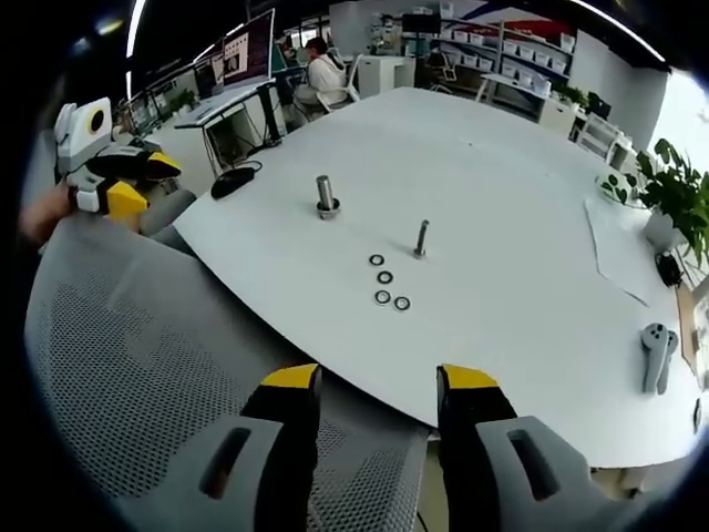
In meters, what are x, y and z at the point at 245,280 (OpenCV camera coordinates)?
(-0.175, 0.024, 0.300)

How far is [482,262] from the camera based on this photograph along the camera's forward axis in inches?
11.68

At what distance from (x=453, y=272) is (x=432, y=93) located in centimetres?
101.6

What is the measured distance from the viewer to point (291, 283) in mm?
294

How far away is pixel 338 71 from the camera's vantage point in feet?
5.547

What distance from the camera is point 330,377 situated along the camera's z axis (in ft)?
0.746

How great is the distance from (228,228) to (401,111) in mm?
657

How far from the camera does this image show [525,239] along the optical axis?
12.46 inches

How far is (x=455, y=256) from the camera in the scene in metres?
0.305

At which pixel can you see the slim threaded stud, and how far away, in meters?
(421,237), 0.278 meters

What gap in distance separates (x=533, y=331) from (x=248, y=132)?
2.480 meters

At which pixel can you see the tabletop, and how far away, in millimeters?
(520,166), 452 millimeters

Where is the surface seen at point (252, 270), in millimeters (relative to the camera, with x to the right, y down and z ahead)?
(-168, 10, 309)

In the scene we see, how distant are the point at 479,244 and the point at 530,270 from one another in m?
0.090

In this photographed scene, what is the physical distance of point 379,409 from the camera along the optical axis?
205mm

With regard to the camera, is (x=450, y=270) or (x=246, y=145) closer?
(x=450, y=270)

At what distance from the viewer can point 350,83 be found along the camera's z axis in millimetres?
1806

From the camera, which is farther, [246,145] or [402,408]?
[246,145]

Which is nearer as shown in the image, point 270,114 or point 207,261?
point 207,261

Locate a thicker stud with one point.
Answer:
(325,196)
